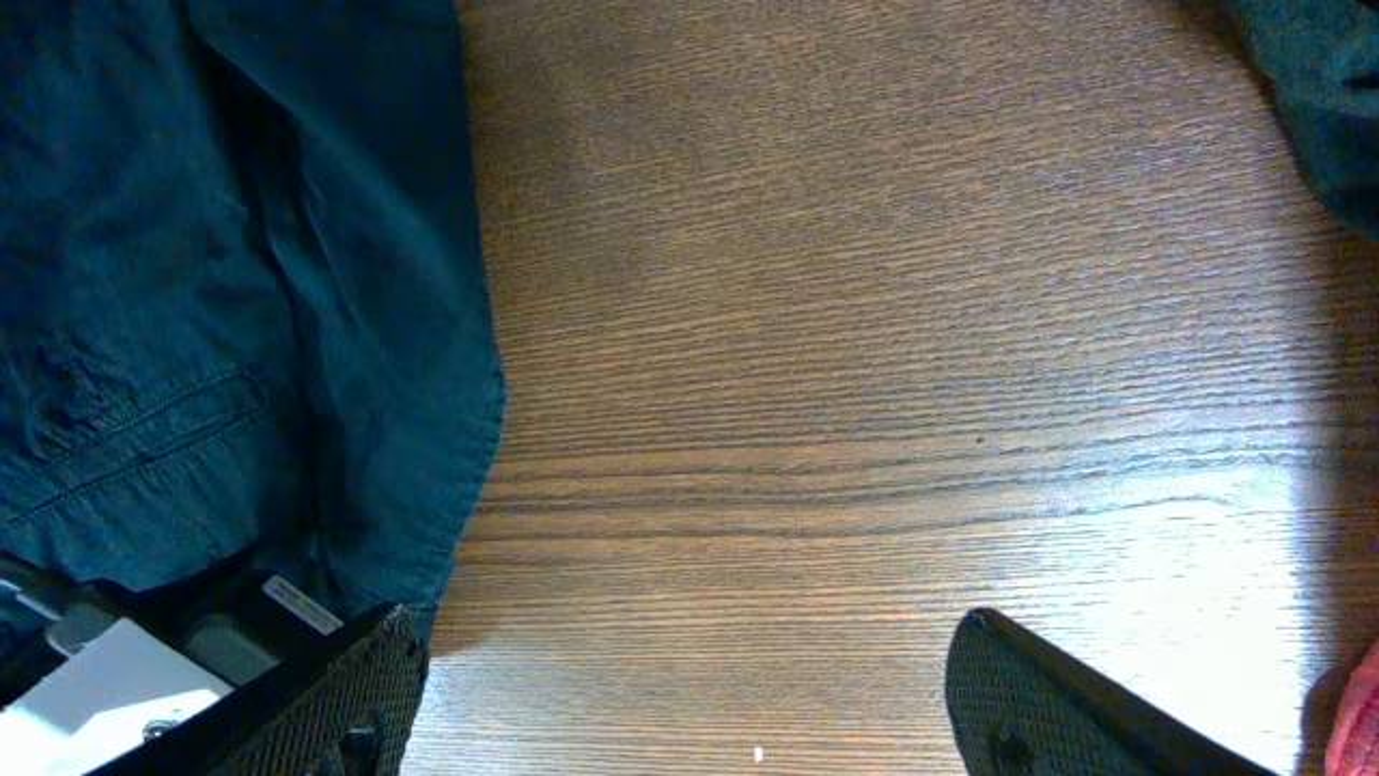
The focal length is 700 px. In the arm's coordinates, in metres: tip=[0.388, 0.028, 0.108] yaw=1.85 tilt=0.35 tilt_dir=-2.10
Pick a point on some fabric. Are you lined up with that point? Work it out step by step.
Fabric: at (251, 378)
Where the gripper would land: (783, 436)
Gap right in the picture ≈ -0.183 m
Gap up in the picture ≈ 0.011 m
Picture right, in the arm's axes = (cos(yaw), sin(yaw)) = (cos(1.85), sin(1.85)) = (-0.276, 0.961)
Picture up, in the arm's axes = (-sin(yaw), cos(yaw)) = (-0.961, -0.276)
Move = gap right · picture right + gap up · picture up = -0.183 · (-0.276, 0.961) + 0.011 · (-0.961, -0.276) = (0.040, -0.179) m
New position = tip + move = (0.388, 0.028) + (0.040, -0.179) = (0.428, -0.151) m
Length of the move = √(0.040² + (-0.179)²) = 0.183 m
Lined up (within 0.02 m)? 0.183 ≥ 0.02, so no
